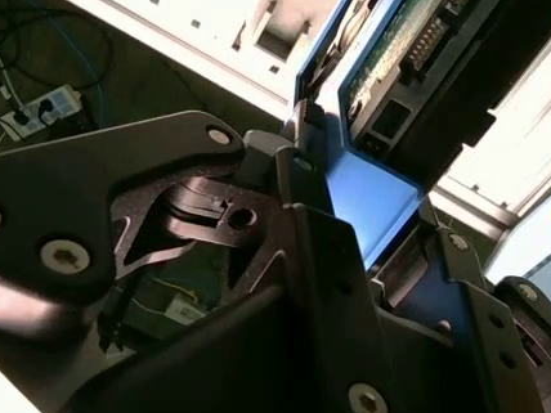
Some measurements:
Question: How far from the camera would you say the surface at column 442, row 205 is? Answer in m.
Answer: about 0.527m

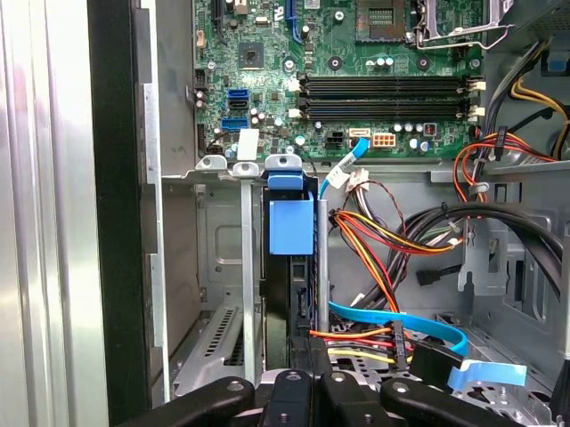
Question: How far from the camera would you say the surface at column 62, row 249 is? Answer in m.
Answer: about 0.331m

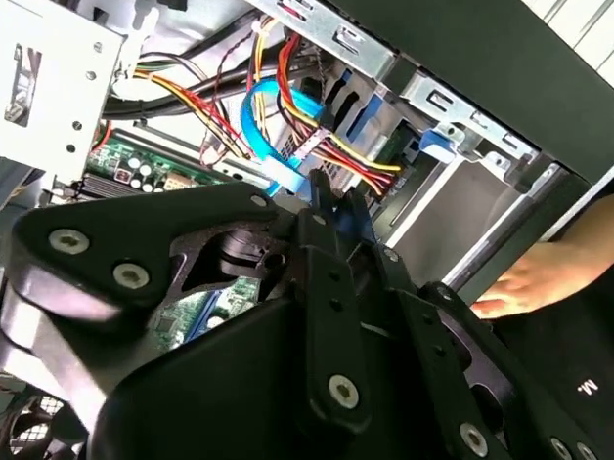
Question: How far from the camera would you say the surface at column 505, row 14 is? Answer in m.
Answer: about 0.137m

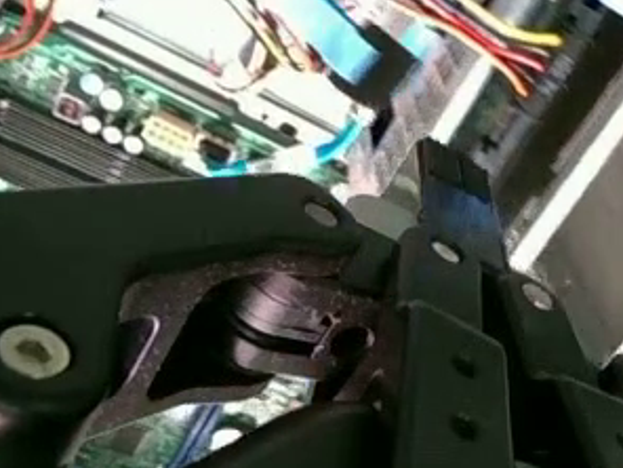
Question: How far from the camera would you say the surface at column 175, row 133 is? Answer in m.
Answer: about 0.354m

